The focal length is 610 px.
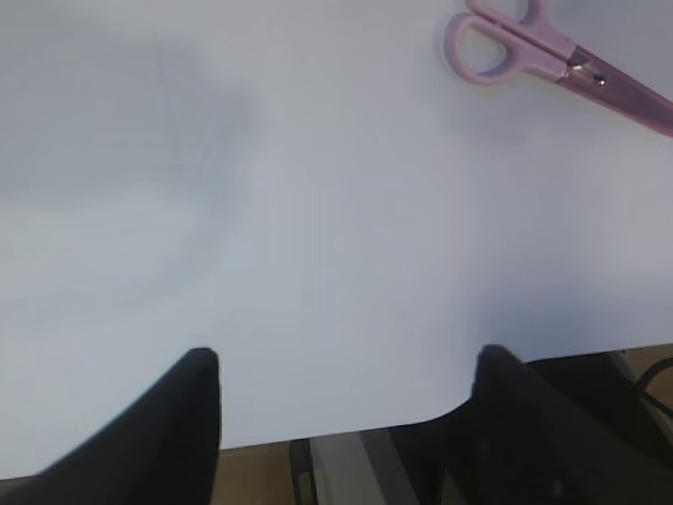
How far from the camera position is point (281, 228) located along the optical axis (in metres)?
0.285

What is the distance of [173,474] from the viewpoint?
91mm

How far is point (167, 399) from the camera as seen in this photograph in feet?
0.313

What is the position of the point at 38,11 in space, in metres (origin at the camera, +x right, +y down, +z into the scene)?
(-0.125, -0.101, 0.256)

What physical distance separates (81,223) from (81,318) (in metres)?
0.044

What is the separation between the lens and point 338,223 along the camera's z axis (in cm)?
28.8

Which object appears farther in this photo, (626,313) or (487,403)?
(626,313)

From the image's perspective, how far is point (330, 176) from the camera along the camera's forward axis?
283 mm

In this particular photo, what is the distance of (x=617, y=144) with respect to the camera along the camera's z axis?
0.972 ft

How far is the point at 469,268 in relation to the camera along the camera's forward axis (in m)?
0.300

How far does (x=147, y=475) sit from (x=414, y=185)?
0.226 meters

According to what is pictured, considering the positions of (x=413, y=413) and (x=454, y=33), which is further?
(x=413, y=413)

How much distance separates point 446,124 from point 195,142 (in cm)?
11.6

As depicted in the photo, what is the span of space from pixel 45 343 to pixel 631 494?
267 mm

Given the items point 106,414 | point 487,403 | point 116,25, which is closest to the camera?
point 487,403

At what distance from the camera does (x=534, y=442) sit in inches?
3.53

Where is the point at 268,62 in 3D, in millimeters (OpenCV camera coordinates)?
(-30, -84, 270)
